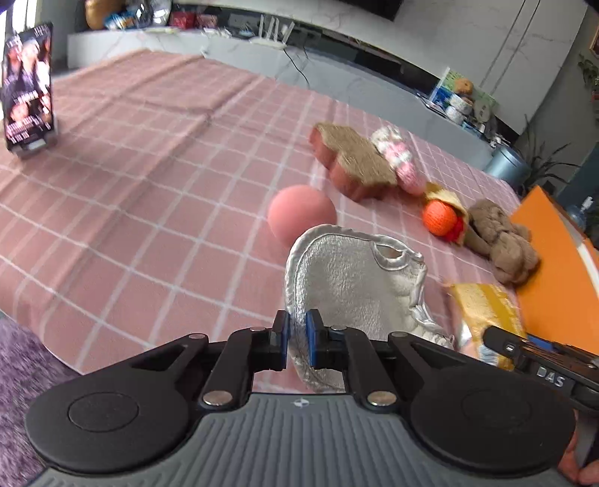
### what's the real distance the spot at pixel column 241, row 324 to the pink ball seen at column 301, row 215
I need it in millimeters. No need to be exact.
91 mm

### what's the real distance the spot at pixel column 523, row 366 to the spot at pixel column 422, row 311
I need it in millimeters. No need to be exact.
90 mm

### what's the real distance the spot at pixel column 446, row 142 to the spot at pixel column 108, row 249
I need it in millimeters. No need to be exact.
1733 mm

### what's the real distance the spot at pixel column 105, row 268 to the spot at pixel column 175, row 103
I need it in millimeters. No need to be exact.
294 mm

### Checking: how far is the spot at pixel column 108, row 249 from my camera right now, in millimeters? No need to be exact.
183 mm

